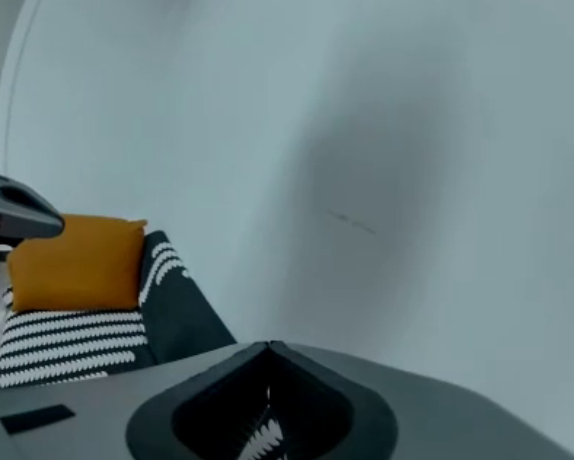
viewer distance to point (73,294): 631 mm
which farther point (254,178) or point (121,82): Point (121,82)
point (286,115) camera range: 375 mm
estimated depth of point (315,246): 333 mm
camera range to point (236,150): 475 mm
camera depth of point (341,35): 291 mm
